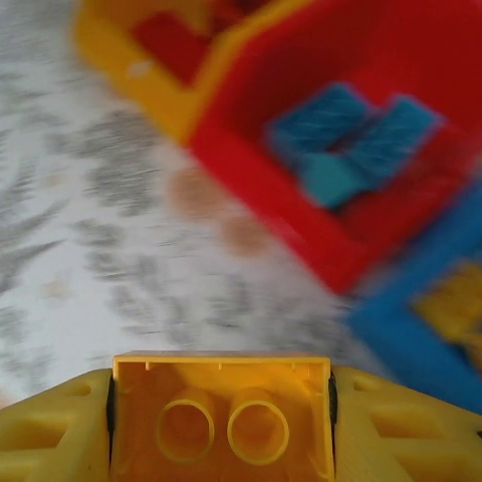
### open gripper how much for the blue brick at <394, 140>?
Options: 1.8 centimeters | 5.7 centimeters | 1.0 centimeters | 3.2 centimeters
3.2 centimeters

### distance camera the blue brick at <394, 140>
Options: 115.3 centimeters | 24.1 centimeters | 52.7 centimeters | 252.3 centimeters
24.1 centimeters

